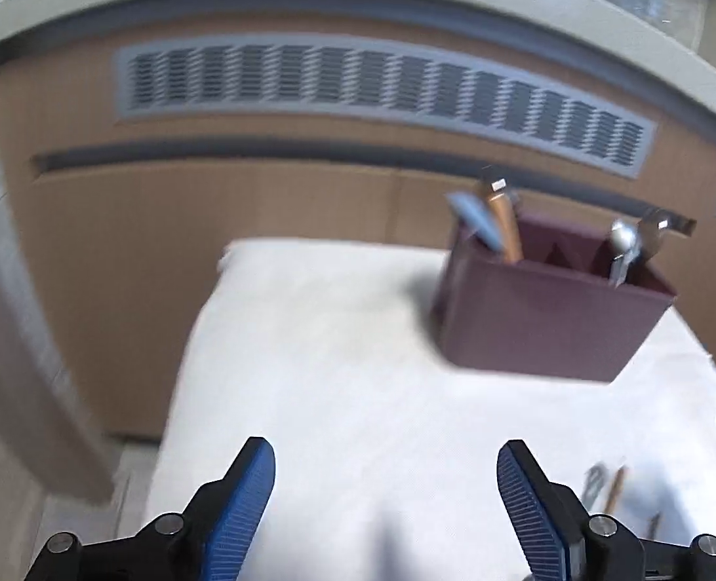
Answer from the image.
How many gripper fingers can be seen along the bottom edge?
Two
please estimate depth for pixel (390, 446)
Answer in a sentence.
Pixel (390, 446) sits 237 mm from the camera.
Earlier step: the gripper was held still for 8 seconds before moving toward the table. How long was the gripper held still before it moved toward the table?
8 seconds
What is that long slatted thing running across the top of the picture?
It is a grey metal vent grille set into a wood-coloured panel.
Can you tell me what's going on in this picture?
A gripper with two blue-padded fingers hovers over a white-covered surface where a dark purple holder with utensils stands in front of a wood-coloured panel with a vent.
